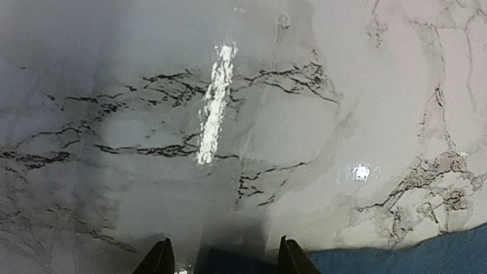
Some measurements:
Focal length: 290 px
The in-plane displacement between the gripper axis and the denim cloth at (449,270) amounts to 16.7 cm right and 8.7 cm down.
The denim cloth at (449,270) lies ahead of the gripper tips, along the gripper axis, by 2.0 cm.
